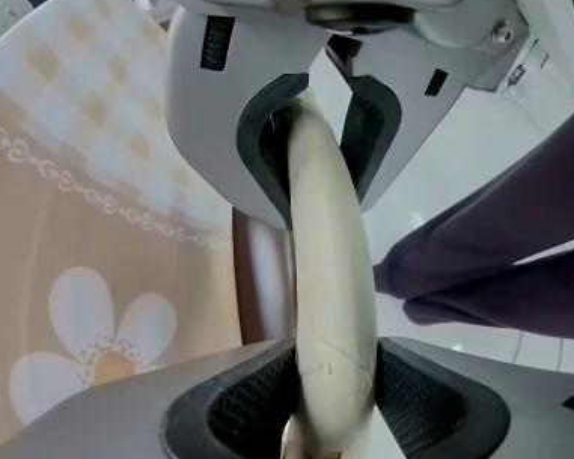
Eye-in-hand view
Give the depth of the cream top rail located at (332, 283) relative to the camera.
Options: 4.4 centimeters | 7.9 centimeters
7.9 centimeters
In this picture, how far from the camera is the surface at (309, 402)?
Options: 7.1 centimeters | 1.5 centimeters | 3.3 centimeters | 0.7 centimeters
7.1 centimeters
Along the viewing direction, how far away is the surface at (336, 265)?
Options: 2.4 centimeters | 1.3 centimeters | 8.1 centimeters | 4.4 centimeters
8.1 centimeters
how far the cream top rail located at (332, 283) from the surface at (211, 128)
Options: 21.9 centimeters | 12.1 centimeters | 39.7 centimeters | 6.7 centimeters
6.7 centimeters
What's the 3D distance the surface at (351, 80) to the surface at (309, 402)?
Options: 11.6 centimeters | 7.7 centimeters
11.6 centimeters
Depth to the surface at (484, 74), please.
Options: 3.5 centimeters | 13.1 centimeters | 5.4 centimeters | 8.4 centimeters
5.4 centimeters
